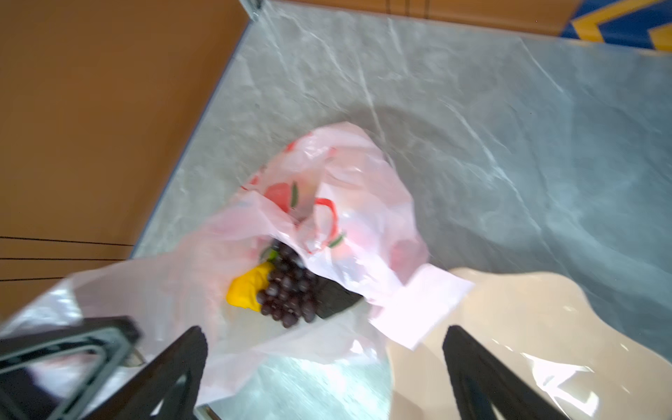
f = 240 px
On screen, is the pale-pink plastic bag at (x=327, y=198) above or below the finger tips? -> above
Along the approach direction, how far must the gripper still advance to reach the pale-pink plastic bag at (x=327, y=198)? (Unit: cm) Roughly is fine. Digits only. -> 15
